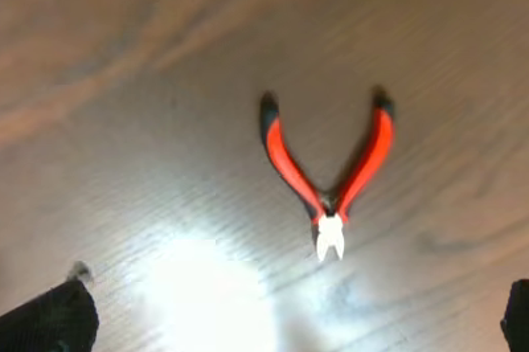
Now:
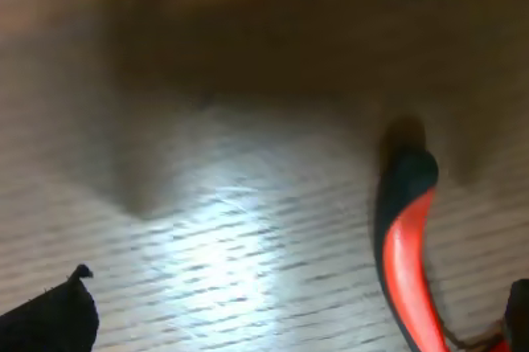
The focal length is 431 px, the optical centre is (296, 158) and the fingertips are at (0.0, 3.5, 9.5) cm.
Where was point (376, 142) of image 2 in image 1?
[253, 105]
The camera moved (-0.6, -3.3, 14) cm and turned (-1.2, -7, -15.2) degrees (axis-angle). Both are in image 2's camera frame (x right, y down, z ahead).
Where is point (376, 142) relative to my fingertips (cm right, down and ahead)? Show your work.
Same point in image 1: (253, 105)
Lens distortion: small
With the camera's turn undone = (253, 105) rotated by (1.2, 7, 15.2) degrees = (322, 94)
Parallax in x = 322 - 376 = -54 px
Pixels from centre = 322 - 296 = 26 px
Depth = (focal length * move right - pixels from centre * move ahead) / parallax = (431 * (-0.6) - 26 * 14) / (-54) = (-258.6 - 364) / (-54) = -622.6 / (-54) = 11.5 cm
Right of the camera = (x - centre x) * depth / focal length = (376 - 296) * 11.5 / 431 = 2.1 cm
Down from the camera = (y - centre y) * depth / focal length = (142 - 158) * 11.5 / 431 = -0.4 cm
From the fingertips = (right, down, depth) - fingertips = (2.1, -0.4, 11.5) - (0.0, 3.5, 9.5) = (2.1, -3.9, 2.0) cm
Would closing now pinch that exact spot? no
